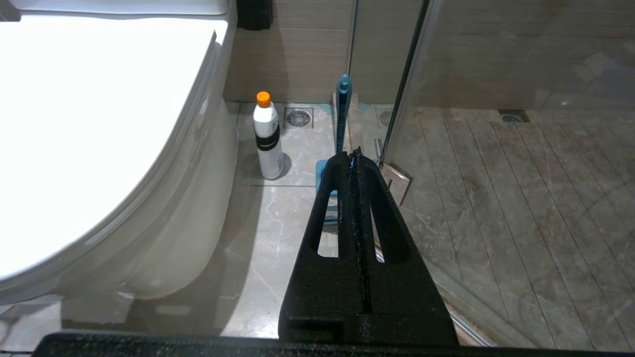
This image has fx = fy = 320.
Depth to point x=435, y=80, please.
(A) 236.5cm
(B) 128.8cm
(C) 70.2cm
(D) 38.2cm
D
How far back from the lens is the cleaner bottle at x=268, y=137?
(A) 40.9cm
(B) 75.3cm
B
How far is point x=222, y=314 to the cleaner bottle at x=268, y=137?
(A) 40.4cm
(B) 61.7cm
(C) 26.5cm
A
Find the distance between point x=405, y=135 and point x=435, y=80.
(A) 9.9cm
(B) 16.6cm
(C) 27.9cm
(D) 47.0cm
A
If I'm looking through this camera, how far away is point x=200, y=28?
(A) 59.8cm
(B) 27.8cm
A
distance camera point x=195, y=42
(A) 89.6cm
(B) 145.1cm
(C) 55.3cm
C
Camera distance of point x=74, y=41?
(A) 56.9cm
(B) 92.6cm
A
Depth comparison between point x=405, y=135 and point x=210, y=206: which is farther?
(A) point x=405, y=135
(B) point x=210, y=206
B
